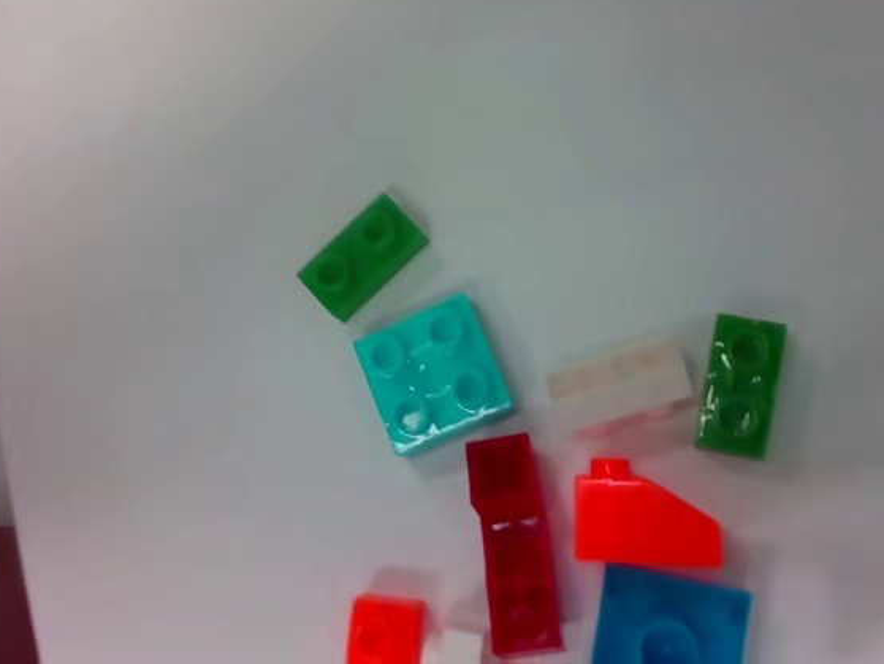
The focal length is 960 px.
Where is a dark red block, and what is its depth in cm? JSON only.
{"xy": [514, 542], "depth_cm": 22.2}
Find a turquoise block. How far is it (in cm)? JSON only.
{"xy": [434, 373], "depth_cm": 23.3}
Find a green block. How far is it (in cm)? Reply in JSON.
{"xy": [365, 257], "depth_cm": 24.4}
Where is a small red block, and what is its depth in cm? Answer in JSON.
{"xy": [387, 631], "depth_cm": 22.3}
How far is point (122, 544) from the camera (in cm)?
24.8
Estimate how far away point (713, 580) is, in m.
0.220
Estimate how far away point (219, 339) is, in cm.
25.6
